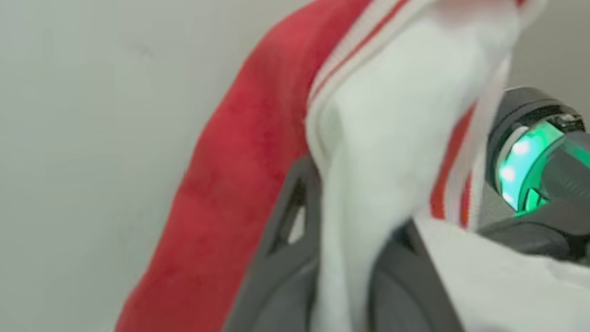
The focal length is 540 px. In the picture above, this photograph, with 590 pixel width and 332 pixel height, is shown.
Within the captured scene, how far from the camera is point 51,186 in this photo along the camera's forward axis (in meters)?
0.61

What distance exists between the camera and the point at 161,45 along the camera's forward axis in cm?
65.9

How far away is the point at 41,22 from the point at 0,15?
0.04 m

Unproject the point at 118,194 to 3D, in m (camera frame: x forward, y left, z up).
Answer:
(0.681, 0.217, -0.034)

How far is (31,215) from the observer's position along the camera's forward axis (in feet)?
1.98

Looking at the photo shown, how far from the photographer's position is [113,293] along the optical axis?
0.72m

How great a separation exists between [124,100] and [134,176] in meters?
0.10

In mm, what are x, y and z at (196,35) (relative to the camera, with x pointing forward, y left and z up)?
(692, 126, 170)

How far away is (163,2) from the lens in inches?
25.27

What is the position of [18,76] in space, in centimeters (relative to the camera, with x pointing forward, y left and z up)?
(54.5, 27.7, 9.1)

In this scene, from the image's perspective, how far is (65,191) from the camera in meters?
0.62

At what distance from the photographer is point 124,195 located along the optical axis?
686 mm

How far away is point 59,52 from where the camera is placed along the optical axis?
1.865 ft

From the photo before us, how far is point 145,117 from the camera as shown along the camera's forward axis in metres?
0.68
